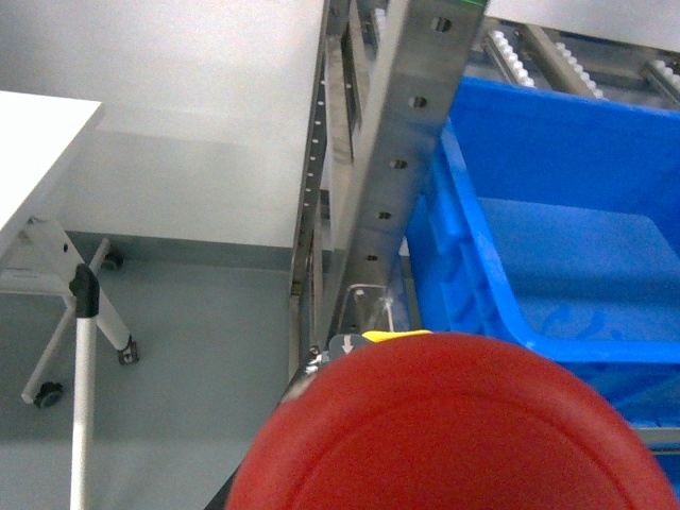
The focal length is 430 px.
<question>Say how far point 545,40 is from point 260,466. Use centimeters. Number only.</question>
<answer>114.0</answer>
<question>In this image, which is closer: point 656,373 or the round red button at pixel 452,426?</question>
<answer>round red button at pixel 452,426</answer>
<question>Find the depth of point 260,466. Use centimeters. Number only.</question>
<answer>7.1</answer>
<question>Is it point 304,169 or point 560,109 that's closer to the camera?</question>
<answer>point 560,109</answer>
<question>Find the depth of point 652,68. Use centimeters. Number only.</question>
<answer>107.5</answer>
